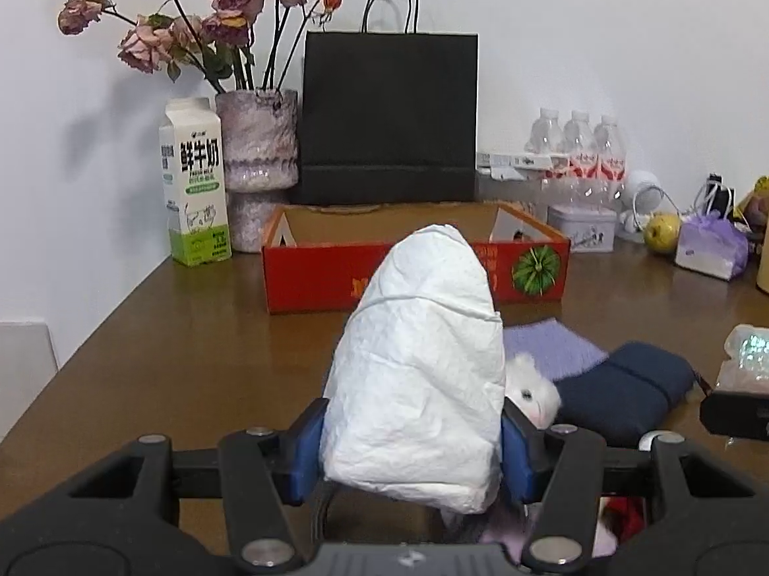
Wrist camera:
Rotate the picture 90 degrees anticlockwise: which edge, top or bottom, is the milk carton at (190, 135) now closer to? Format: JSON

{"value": "bottom"}

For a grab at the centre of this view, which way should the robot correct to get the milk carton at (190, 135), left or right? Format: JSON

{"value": "left"}

